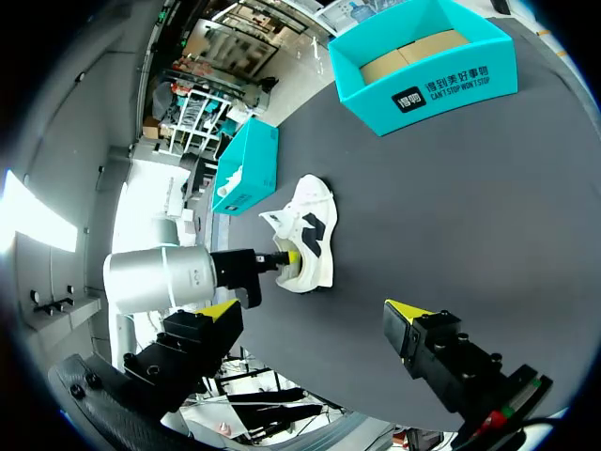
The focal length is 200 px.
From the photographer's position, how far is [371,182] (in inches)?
15.85

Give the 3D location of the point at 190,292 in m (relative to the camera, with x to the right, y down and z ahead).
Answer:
(-0.184, 0.092, 0.244)

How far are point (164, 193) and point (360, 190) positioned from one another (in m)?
4.738

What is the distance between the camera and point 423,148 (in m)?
0.318

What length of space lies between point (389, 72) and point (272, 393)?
2032mm

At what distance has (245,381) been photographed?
241.5 centimetres

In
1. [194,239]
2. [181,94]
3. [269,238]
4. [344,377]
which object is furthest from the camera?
[181,94]

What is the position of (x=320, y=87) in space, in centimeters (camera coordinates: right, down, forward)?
(8.9, -169.7, 188.4)

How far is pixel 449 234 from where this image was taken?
0.902ft

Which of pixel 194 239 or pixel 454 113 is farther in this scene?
pixel 194 239

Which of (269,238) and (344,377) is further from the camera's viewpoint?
(269,238)

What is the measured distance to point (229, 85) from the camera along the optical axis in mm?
2441

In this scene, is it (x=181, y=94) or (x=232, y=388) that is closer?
(x=181, y=94)

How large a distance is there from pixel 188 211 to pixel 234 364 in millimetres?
2013

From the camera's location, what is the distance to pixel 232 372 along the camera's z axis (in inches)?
88.56

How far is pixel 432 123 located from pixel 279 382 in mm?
2418

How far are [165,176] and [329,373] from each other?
16.587 ft

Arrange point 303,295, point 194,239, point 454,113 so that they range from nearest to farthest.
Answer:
point 454,113
point 303,295
point 194,239

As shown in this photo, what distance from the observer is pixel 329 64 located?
1.850m

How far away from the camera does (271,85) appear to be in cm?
290.8

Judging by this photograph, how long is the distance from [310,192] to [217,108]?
366.9 centimetres

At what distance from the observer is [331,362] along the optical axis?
414mm

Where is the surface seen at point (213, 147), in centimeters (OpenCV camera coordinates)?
(-258.6, -216.8, 433.3)
